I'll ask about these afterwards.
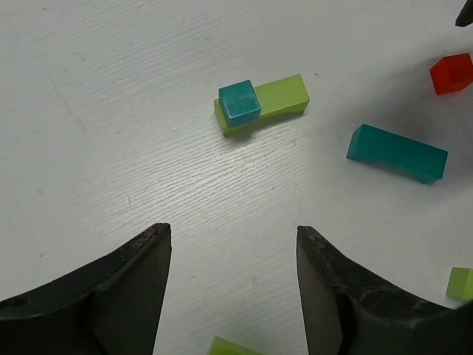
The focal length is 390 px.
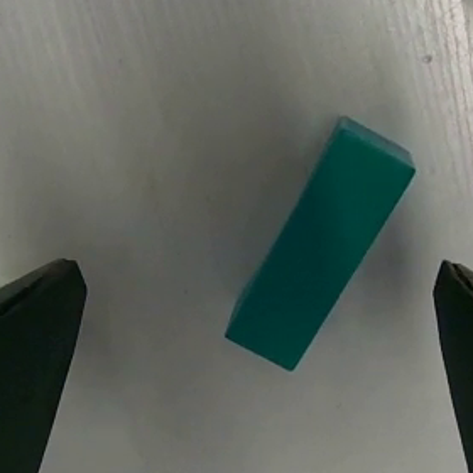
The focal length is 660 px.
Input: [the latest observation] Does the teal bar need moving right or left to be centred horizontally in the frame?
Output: Left.
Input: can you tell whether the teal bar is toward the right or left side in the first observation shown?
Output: Right.
